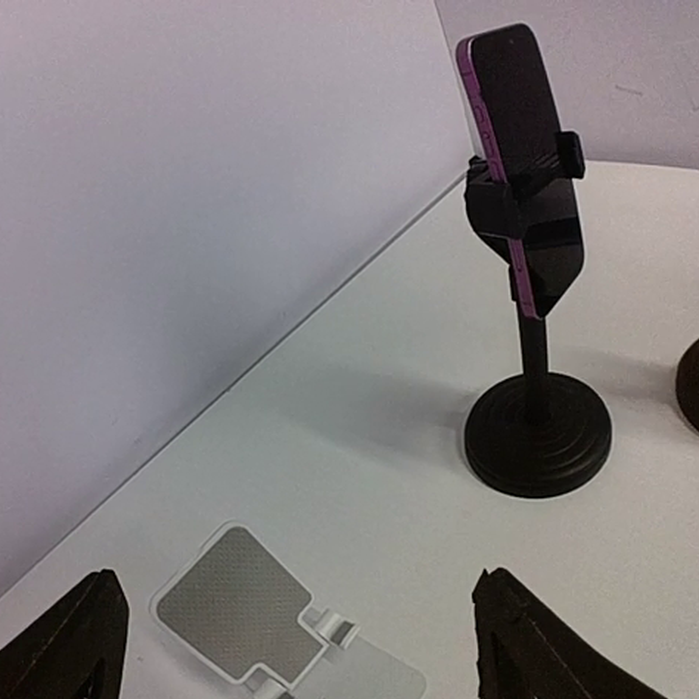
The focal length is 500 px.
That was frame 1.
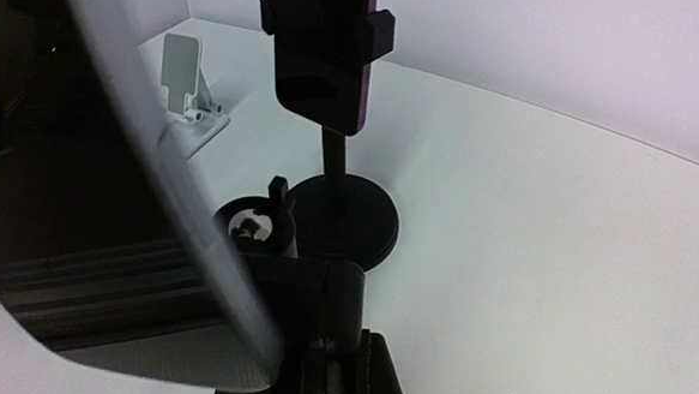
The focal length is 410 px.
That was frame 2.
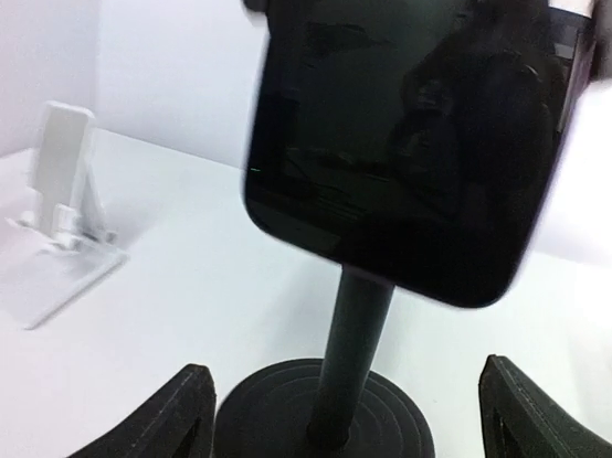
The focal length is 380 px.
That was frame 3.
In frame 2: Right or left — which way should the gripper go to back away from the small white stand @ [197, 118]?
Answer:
right
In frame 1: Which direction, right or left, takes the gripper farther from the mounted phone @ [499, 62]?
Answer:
left
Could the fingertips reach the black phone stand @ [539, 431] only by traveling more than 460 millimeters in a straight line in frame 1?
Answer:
no
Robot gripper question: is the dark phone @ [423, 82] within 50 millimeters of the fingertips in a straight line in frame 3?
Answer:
no
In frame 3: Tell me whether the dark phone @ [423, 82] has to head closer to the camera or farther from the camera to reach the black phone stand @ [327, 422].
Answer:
farther
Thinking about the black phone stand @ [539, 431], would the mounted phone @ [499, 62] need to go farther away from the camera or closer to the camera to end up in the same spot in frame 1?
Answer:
farther
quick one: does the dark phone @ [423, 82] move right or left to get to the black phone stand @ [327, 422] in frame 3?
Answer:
left
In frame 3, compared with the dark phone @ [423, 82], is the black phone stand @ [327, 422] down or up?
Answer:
down
